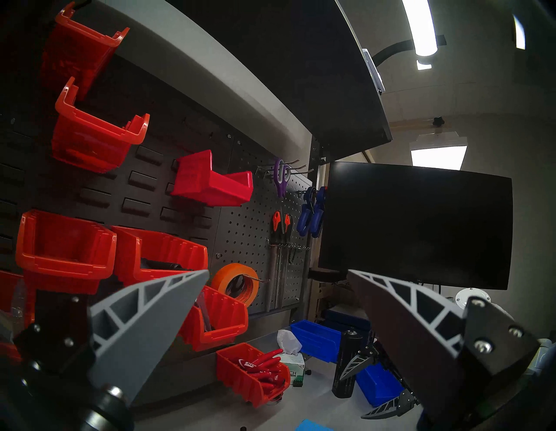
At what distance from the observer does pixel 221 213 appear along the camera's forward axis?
1.719 feet

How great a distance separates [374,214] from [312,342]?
0.47 metres

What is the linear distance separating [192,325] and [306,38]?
2.045 ft

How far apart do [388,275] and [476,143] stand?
2358 mm

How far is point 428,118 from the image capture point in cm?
220.8

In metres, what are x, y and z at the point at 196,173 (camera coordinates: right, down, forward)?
(-0.143, -0.077, 0.364)

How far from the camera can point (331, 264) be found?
2.159 feet

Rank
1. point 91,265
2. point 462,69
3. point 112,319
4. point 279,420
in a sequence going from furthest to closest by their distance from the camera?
point 462,69 > point 279,420 > point 91,265 > point 112,319

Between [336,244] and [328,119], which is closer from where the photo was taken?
[336,244]

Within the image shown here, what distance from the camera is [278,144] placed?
88.4cm

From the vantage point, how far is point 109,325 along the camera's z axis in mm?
62

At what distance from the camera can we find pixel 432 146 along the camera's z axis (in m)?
0.98

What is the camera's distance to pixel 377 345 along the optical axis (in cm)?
39.1

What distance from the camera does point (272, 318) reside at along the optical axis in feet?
2.35

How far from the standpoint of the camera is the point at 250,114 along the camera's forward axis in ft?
2.44

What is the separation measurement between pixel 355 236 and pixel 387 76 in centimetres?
201.8

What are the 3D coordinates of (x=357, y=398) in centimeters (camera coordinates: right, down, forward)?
(24.3, 55.4, 55.0)

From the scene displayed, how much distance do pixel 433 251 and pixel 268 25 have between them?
73.3cm

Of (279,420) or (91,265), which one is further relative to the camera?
(279,420)

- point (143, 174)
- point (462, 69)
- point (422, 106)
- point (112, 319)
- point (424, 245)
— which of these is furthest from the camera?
point (422, 106)

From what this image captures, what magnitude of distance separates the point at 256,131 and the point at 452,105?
241.5 cm

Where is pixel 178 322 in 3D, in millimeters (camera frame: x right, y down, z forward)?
(-44, 47, 88)

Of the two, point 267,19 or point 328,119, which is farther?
point 328,119
